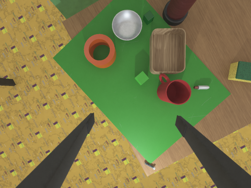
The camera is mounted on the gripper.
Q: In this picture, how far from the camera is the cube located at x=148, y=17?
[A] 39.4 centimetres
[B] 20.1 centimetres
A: A
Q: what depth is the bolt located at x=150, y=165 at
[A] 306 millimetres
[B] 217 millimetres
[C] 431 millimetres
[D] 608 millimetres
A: C
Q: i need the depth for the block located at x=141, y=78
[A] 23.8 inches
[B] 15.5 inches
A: B
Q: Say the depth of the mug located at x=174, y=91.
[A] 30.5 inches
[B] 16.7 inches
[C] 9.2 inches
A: B
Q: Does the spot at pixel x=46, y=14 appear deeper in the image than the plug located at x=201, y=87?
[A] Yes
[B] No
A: A
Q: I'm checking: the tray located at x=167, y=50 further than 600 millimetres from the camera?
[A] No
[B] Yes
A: A
